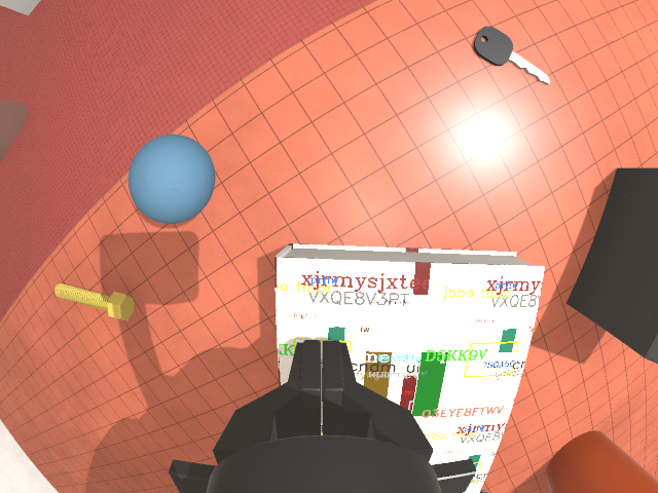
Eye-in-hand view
What's the front-to-back distance from the book at [418, 333] to the surface at [5, 169], relative to the camera? No need to be exact. About 35 inches.
Is the surface at [220, 212] out past 3 inches from the camera? Yes or no? Yes.
How far does the bolt at [111, 304] lie from the point of view of this shot? No need to be exact. About 7 inches.
how far away is the key at [503, 51] from the camera in this shot
No need to be exact. About 5 inches.
Which has the lower depth value, the surface at [535, 90] or the surface at [195, 325]? The surface at [535, 90].
How far is the ball at [172, 179] from me, looking through this camera? No need to be exact. About 5 inches.
In this image, is the surface at [177, 263] over 15 inches away from the camera? Yes or no? No.
From the camera, how far is the surface at [273, 11]? No need to be exact. About 33 inches.
